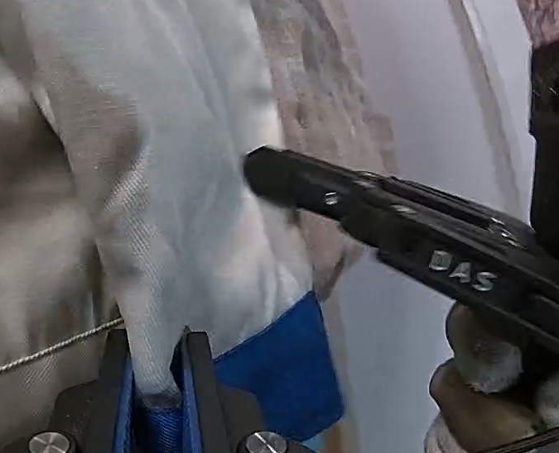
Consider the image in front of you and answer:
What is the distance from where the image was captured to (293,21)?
362 millimetres

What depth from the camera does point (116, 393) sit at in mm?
95

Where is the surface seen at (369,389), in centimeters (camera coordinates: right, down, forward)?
(22.1, 37.1, 112.9)

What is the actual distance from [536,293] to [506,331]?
0.02 m

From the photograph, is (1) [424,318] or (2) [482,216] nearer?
(2) [482,216]

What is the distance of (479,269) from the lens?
14.9cm

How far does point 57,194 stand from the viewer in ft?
0.43

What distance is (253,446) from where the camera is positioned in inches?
3.24

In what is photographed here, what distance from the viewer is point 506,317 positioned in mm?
148

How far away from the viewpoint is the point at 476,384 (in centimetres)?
17.2

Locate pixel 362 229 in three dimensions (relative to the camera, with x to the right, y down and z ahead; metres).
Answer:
(0.025, 0.001, 0.153)

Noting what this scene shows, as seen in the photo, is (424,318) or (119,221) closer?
(119,221)

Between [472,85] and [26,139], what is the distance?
1.04m

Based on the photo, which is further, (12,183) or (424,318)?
(424,318)

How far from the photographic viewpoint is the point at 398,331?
108.8 cm

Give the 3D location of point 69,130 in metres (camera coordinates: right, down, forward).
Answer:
(-0.055, -0.026, 0.126)

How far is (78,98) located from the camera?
126 millimetres

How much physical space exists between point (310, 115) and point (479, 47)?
0.81 meters

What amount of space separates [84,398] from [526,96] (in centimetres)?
106.9

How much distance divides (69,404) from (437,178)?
1052 millimetres

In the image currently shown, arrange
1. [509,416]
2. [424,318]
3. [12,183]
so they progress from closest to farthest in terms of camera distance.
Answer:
[12,183] → [509,416] → [424,318]

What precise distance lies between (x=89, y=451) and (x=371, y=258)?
1.05 meters

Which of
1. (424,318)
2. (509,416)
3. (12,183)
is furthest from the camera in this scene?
(424,318)
